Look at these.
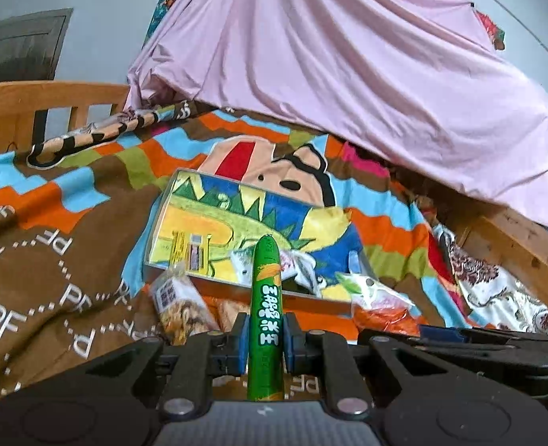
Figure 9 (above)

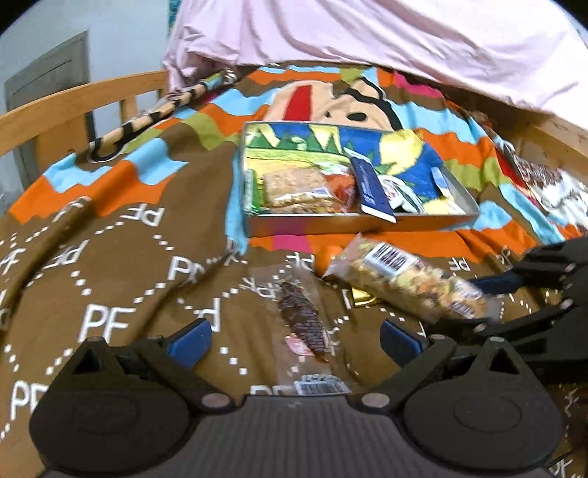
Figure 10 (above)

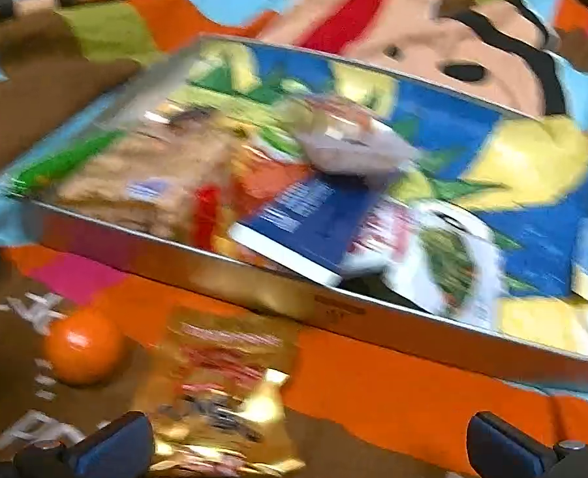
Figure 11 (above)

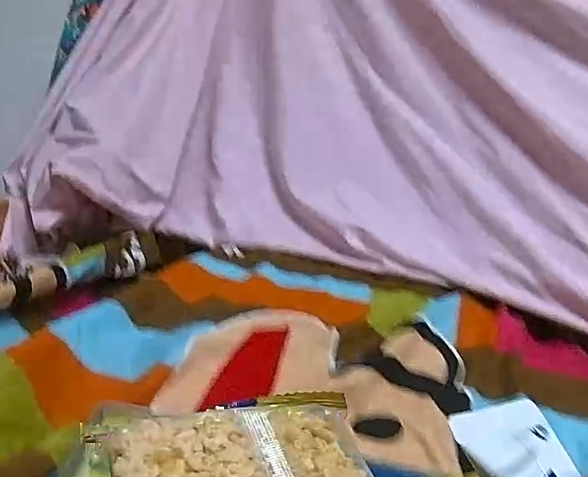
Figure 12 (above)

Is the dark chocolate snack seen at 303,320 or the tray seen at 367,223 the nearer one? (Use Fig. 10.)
The dark chocolate snack is closest.

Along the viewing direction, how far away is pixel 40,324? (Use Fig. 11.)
Roughly 19.1cm.

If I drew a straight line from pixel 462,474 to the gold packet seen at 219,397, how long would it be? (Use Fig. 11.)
Close to 9.8cm.

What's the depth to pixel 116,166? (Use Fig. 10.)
It's 22.1cm away.

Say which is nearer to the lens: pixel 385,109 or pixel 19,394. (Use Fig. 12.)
pixel 19,394

